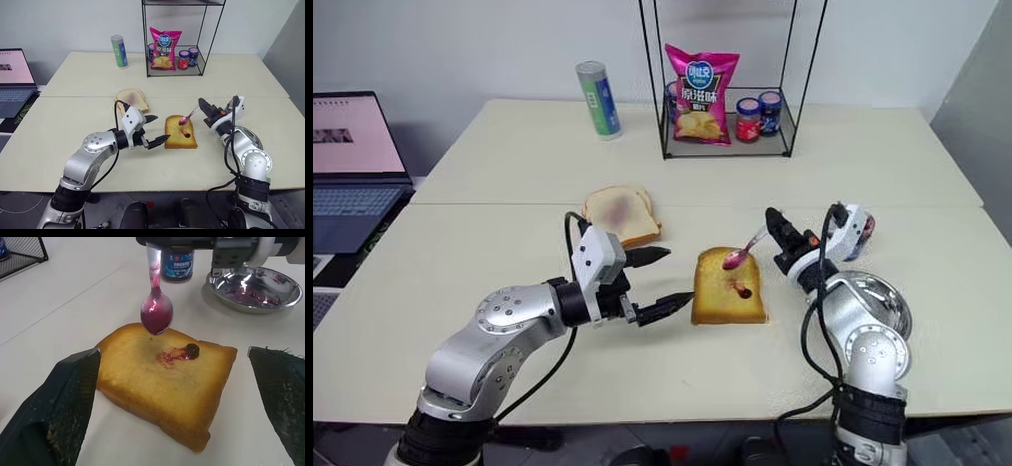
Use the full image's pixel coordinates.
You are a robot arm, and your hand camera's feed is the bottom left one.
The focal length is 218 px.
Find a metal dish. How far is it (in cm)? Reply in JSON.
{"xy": [255, 286], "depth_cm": 34.8}
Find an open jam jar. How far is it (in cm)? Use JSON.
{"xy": [178, 261], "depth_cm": 34.5}
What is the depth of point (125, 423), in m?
0.191
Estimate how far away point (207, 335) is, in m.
0.279
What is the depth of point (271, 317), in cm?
30.4
